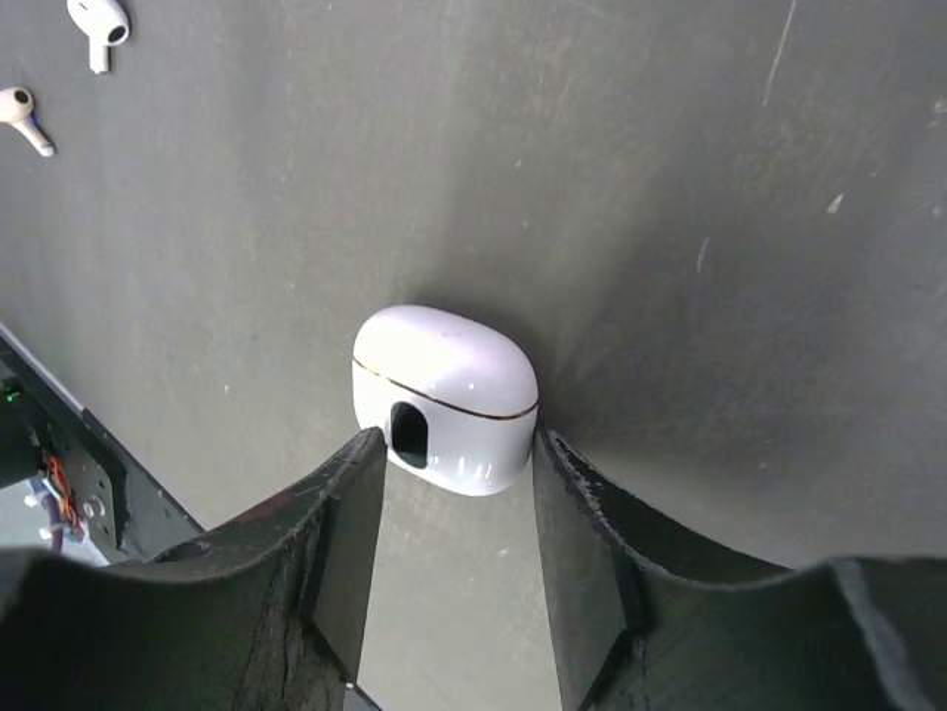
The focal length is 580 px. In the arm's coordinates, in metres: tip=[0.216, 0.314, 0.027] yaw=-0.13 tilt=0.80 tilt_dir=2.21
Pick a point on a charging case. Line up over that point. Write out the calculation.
Charging case: at (449, 388)
Going straight down, the gripper lands at: (458, 439)
Offset right in the image ≈ 0.006 m
Offset up in the image ≈ 0.019 m
Image right, in the arm's axes = (cos(yaw), sin(yaw)) = (cos(-0.13), sin(-0.13)) = (0.992, -0.130)
Image up, in the arm's axes = (-sin(yaw), cos(yaw)) = (0.130, 0.992)
Move = offset right · image right + offset up · image up = 0.006 · (0.992, -0.130) + 0.019 · (0.130, 0.992) = (0.008, 0.018) m
New position = tip + move = (0.216, 0.314) + (0.008, 0.018) = (0.224, 0.332) m
Distance to move = √(0.008² + 0.018²) = 0.01970 m
Lined up before moving (within 0.02 m)? 0.01970 < 0.02, so yes
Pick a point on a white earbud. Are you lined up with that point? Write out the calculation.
White earbud: at (107, 33)
Going straight down, the gripper lands at: (458, 439)
Offset right in the image ≈ -0.152 m
Offset up in the image ≈ 0.108 m
Image right, in the arm's axes = (cos(yaw), sin(yaw)) = (cos(-0.13), sin(-0.13)) = (0.992, -0.130)
Image up, in the arm's axes = (-sin(yaw), cos(yaw)) = (0.130, 0.992)
Move = offset right · image right + offset up · image up = -0.152 · (0.992, -0.130) + 0.108 · (0.130, 0.992) = (-0.137, 0.127) m
New position = tip + move = (0.216, 0.314) + (-0.137, 0.127) = (0.079, 0.441) m
Distance to move = √((-0.137)² + 0.127²) = 0.187 m
Lined up (within 0.02 m)? 0.187 ≥ 0.02, so no
